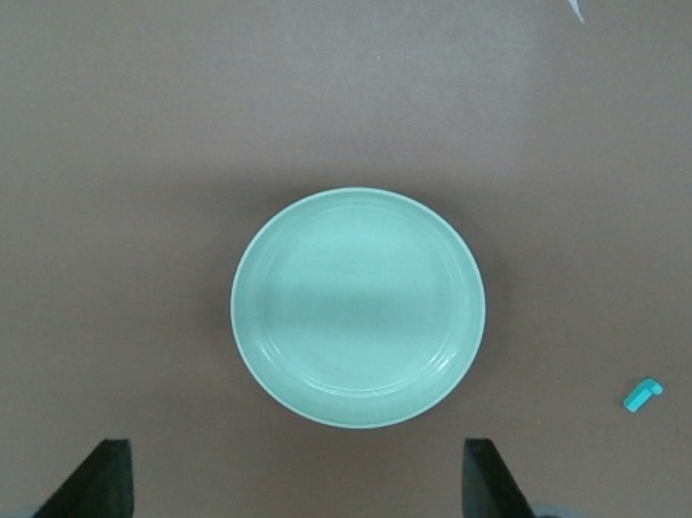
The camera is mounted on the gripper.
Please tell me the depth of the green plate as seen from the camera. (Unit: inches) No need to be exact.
approx. 18 in
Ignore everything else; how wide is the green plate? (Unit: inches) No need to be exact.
approx. 8 in
